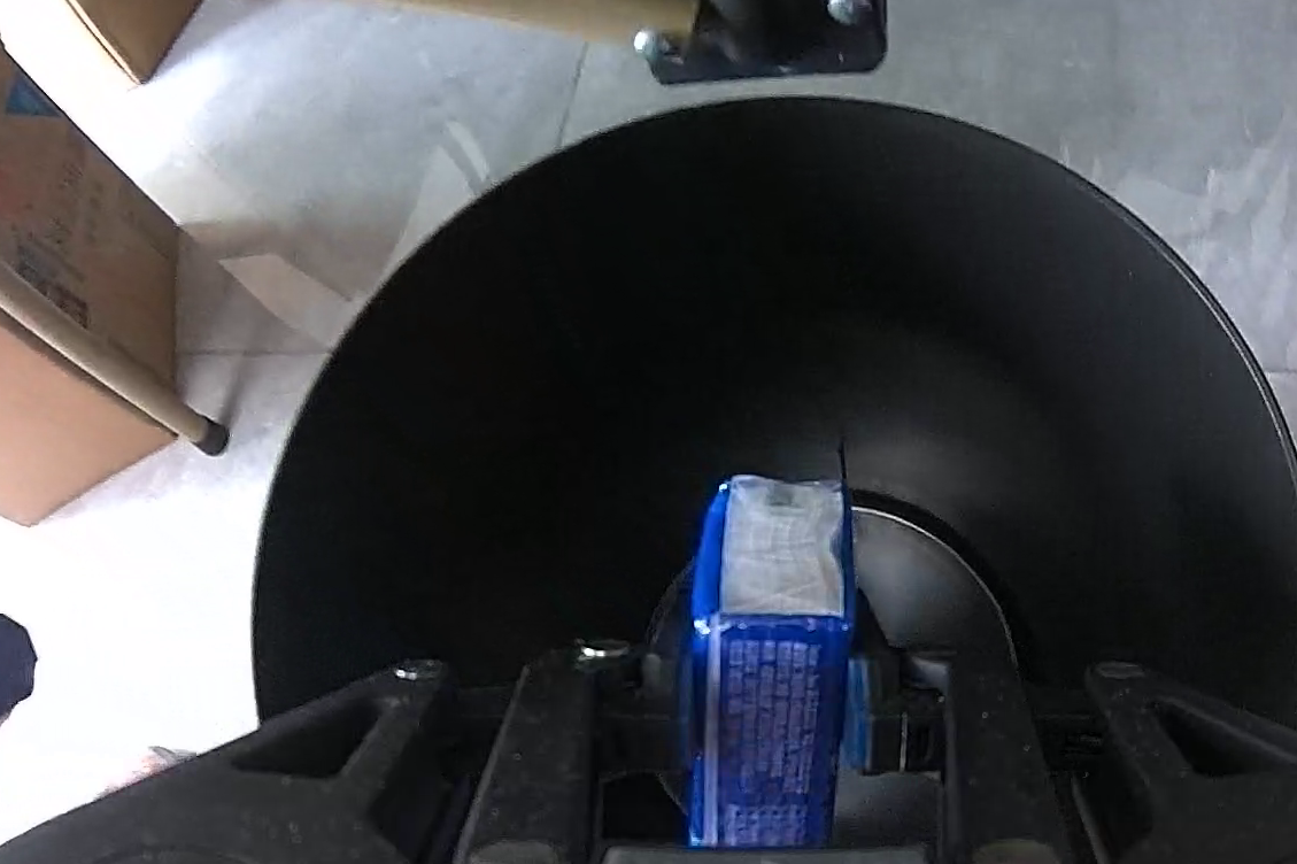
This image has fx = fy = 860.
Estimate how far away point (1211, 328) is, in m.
0.159
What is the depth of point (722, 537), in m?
0.121
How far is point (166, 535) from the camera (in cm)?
47.6
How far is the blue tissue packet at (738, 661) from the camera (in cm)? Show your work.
Actual span ≈ 2.2 cm
Endpoints: (674, 658), (849, 668)
Apparent span = sqrt((849 - 674)^2 + (668 - 658)^2) = 175 px
Depth = focal length * actual span / apparent span = 860 * 2.2 / 175 = 10.8 cm
